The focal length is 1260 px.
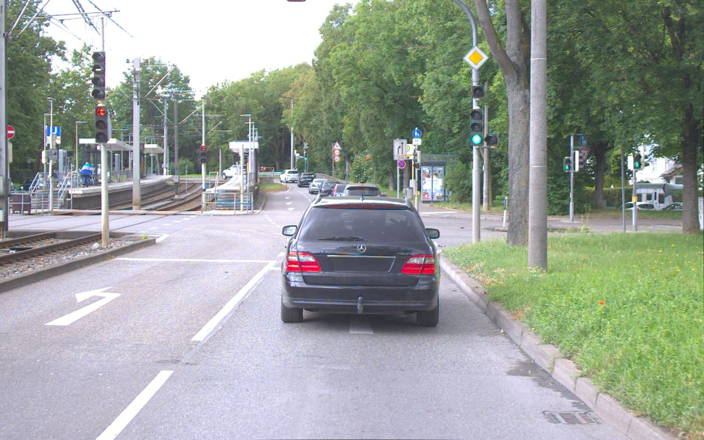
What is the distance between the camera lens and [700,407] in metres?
7.56

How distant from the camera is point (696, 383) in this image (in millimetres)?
8256

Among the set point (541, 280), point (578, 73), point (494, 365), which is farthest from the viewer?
point (578, 73)

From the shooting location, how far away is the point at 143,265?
2334 centimetres

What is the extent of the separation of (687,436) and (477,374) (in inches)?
156

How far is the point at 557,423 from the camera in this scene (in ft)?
28.9

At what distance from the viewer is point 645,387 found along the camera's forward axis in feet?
28.6

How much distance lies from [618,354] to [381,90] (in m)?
67.0

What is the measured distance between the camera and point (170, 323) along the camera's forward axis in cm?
1411

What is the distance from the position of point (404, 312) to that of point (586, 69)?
18.6 m

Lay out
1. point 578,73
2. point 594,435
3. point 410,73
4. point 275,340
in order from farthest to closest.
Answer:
point 410,73 → point 578,73 → point 275,340 → point 594,435

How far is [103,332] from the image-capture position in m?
13.4

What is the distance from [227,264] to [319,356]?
11.9 meters

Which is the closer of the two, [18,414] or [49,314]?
[18,414]

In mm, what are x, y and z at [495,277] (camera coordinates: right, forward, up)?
(2243, 19347, -941)

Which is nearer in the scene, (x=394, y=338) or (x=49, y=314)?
(x=394, y=338)

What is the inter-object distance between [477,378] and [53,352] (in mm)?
3891

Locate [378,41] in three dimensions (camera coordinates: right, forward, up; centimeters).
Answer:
(174, 7422, 1019)

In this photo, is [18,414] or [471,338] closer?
[18,414]

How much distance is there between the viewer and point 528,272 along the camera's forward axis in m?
19.7

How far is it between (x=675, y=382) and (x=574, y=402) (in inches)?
53.1

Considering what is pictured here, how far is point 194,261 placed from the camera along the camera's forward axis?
2421cm

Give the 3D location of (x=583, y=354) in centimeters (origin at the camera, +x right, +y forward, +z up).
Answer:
(200, 1074, -118)
